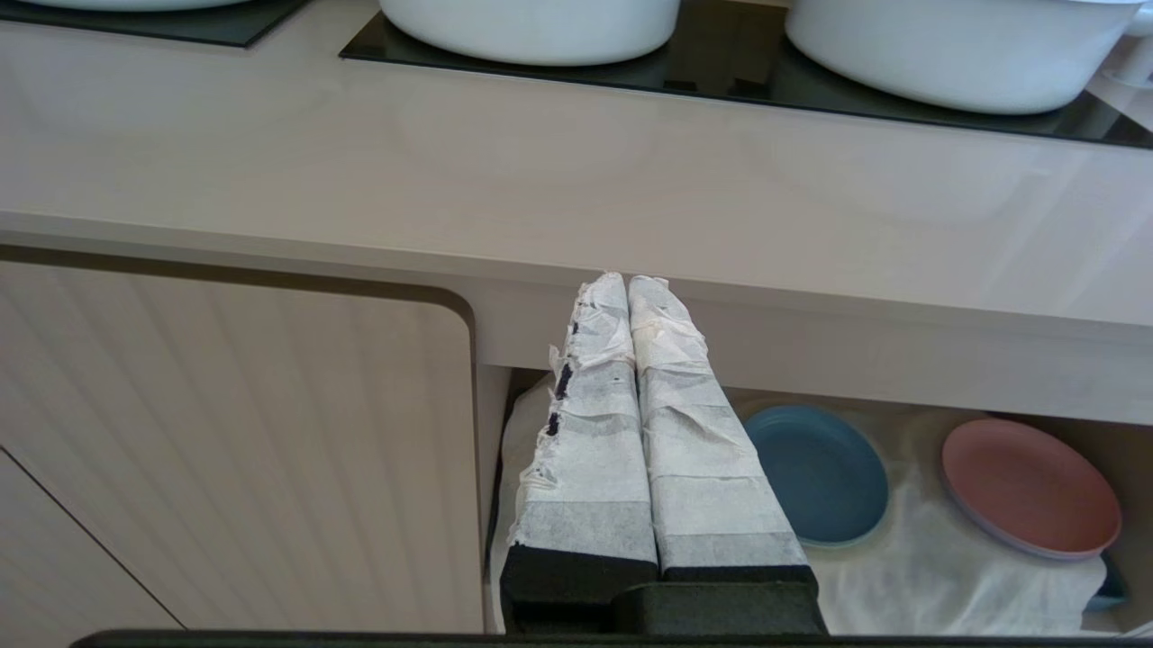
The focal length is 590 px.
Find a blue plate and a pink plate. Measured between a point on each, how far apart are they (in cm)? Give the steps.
Blue plate: at (815, 473), depth ≈ 77.1 cm
Pink plate: at (1026, 486), depth ≈ 76.7 cm
Difference across the image ≈ 27.8 cm
Depth difference = 77.1 − 76.7 = 0.4 cm
Total distance = √(difference across the image² + depth difference²) = √(27.8² + 0.4²) = 27.8 cm
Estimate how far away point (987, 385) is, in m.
0.421
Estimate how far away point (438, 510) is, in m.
0.523
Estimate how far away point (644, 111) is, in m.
0.506
